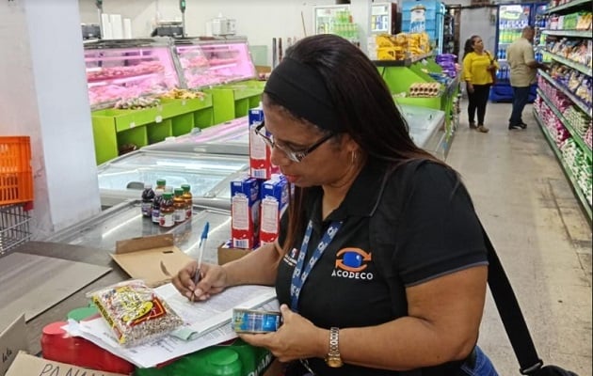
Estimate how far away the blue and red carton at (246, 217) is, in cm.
201.0
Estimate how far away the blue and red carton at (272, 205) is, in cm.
194.6
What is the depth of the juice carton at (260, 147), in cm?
204.1
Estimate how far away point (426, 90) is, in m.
6.645
